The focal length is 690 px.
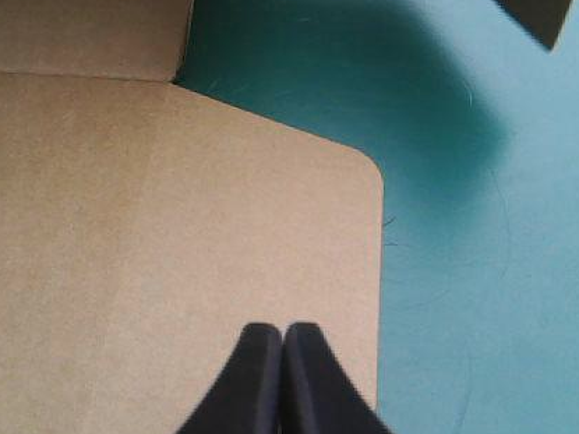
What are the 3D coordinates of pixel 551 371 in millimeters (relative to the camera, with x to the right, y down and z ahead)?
(91, 54, 247)

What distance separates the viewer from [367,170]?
0.28 m

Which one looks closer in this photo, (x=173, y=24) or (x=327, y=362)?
(x=327, y=362)

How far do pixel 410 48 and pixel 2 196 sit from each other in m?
0.19

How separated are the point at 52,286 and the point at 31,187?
45 mm

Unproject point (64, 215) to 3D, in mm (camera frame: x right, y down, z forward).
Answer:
(-89, -1, 271)

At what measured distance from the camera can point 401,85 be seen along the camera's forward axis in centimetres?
30.5

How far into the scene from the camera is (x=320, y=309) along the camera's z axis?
254mm

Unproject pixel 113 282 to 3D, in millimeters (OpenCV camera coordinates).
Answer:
(-66, 25, 259)

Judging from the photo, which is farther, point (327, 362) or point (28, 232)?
point (28, 232)

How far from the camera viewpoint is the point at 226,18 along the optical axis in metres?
0.32

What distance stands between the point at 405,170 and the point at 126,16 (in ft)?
0.48

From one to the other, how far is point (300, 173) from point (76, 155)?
0.09 meters

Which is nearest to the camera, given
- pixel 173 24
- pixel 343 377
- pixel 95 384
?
pixel 343 377

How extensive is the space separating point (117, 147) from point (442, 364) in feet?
0.51

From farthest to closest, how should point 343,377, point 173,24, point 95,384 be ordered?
point 173,24 → point 95,384 → point 343,377

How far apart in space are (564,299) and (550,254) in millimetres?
18

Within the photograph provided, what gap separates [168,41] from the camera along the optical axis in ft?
1.01

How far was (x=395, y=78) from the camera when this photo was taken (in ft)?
1.00

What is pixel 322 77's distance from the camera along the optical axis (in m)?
0.31

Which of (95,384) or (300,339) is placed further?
(95,384)

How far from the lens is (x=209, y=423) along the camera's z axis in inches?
3.38

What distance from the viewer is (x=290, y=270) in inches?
10.27
